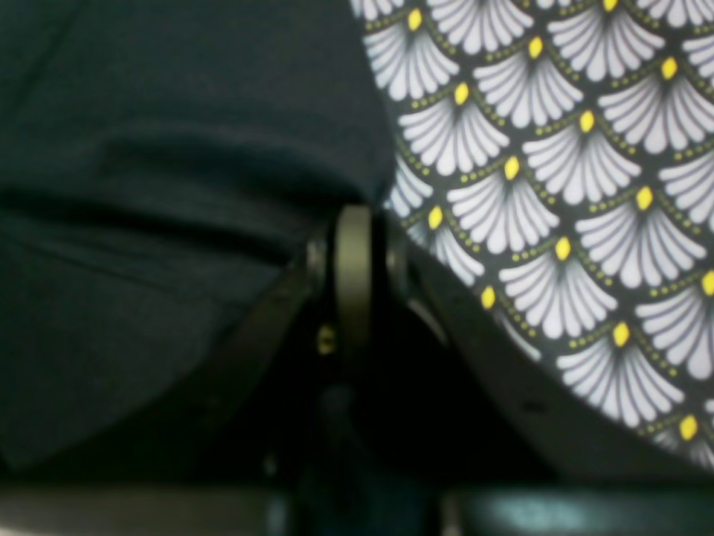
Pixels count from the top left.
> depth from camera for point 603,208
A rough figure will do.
It's 125mm away.
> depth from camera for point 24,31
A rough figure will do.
It's 132mm away.
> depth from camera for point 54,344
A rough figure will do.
It's 123mm away.
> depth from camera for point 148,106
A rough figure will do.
It's 128mm away.
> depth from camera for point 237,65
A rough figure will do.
It's 129mm away.
